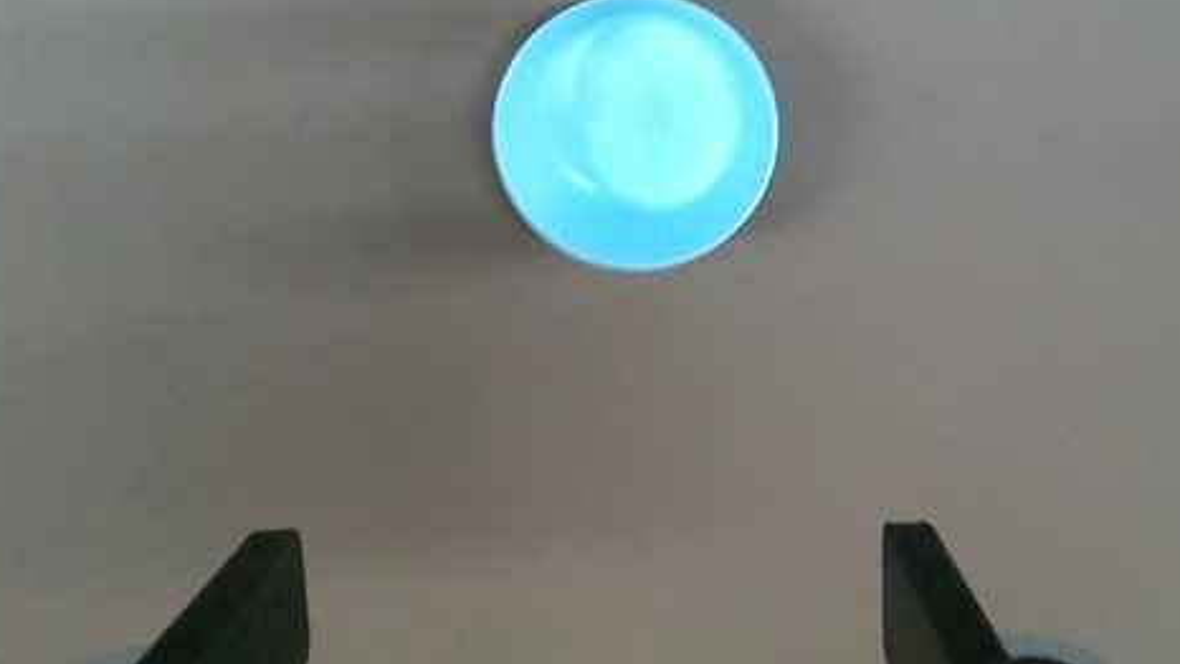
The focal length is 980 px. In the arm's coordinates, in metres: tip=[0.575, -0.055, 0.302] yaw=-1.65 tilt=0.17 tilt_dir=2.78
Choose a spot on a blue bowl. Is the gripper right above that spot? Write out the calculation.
Blue bowl: pixel (634, 130)
Where the gripper would land: (660, 134)
Gap right in the image: about -0.012 m
Gap up in the image: about 0.002 m
Image right, in the arm's axes = (cos(yaw), sin(yaw)) = (cos(-1.65), sin(-1.65)) = (-0.079, -0.997)
Image up, in the arm's axes = (-sin(yaw), cos(yaw)) = (0.997, -0.079)
Move = gap right * image right + gap up * image up = -0.012 * (-0.079, -0.997) + 0.002 * (0.997, -0.079) = (0.003, 0.012) m
New position = tip + move = (0.575, -0.055) + (0.003, 0.012) = (0.578, -0.043) m
Distance to move = sqrt(0.003^2 + 0.012^2) = 0.012 m
Lined up (within 0.02 m)? 0.012 < 0.02, so yes
